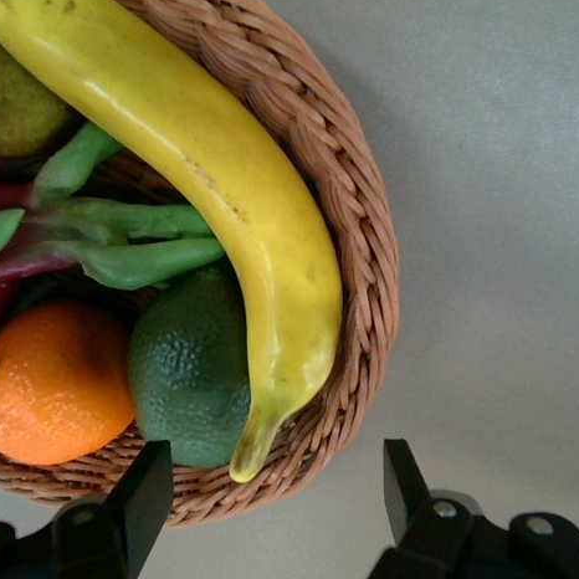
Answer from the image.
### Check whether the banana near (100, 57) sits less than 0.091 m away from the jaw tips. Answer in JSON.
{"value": false}

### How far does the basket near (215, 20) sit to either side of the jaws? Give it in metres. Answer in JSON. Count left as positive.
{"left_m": 0.018}

